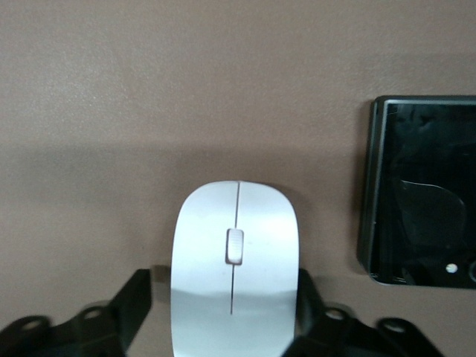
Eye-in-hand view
<question>If the photo were cut vertically halfway between the white mouse and the black phone, would the white mouse be on the left or right piece?
[a] right [b] left</question>
<answer>[b] left</answer>
<question>Which side edge, right or left, would the black phone leave the frame through if it took the shortest horizontal path out?
[a] left [b] right</question>
<answer>[b] right</answer>
